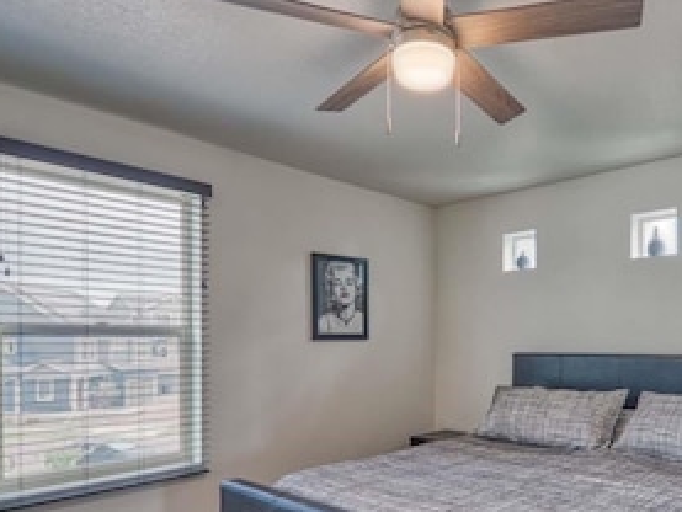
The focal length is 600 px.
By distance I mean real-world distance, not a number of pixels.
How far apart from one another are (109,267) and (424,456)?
182cm

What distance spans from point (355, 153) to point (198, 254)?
41.5 inches

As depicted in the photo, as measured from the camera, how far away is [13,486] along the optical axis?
112 inches

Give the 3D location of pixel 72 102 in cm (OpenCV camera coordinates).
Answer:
(-118, -67, 321)

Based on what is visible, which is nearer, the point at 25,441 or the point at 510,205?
the point at 25,441

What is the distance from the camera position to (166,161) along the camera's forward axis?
3479mm

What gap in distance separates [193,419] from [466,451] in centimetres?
152

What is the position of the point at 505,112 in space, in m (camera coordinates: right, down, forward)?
(0.65, -0.54, 2.29)

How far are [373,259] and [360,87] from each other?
222 centimetres

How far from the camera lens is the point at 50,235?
10.2ft

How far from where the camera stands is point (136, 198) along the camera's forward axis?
11.1 feet

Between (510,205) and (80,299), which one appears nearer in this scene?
(80,299)

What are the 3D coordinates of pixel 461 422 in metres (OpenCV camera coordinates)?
(0.95, 1.30, 4.40)

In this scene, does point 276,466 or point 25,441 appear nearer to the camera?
point 25,441

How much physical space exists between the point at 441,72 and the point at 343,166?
208cm

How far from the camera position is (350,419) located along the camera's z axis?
13.4 ft

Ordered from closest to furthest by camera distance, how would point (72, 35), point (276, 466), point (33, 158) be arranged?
1. point (72, 35)
2. point (33, 158)
3. point (276, 466)

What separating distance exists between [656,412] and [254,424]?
7.52 feet

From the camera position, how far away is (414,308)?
15.0 feet

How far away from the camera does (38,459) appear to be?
9.61 ft

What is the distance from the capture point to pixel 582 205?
149 inches

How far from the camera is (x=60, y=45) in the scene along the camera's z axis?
2.64m

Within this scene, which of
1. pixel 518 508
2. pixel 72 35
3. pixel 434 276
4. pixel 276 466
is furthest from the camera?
pixel 434 276
